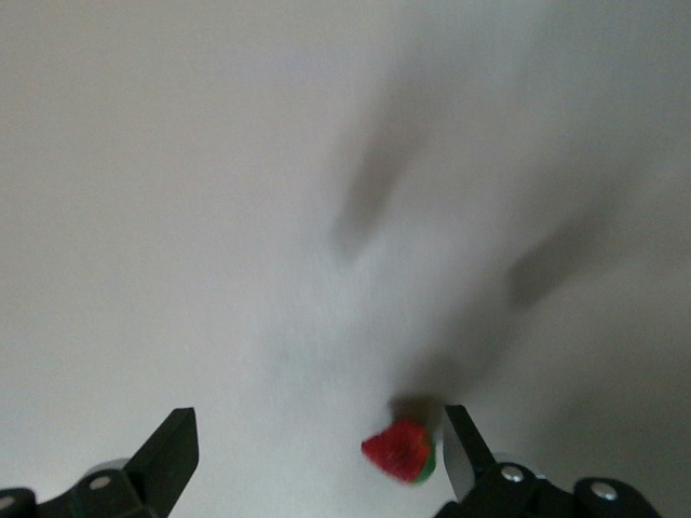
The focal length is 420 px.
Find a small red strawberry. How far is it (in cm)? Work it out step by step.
Pixel: (402, 450)
Edges: (386, 428), (420, 481)
Apparent span = √((420 - 386)² + (481 - 428)²) = 63 px
True span ≈ 3.0 cm
Distance = focal length · true span / apparent span = 420 · 3.0 / 63 = 20.0 cm
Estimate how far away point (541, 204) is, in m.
0.157
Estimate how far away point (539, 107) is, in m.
0.144
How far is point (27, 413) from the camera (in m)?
0.333
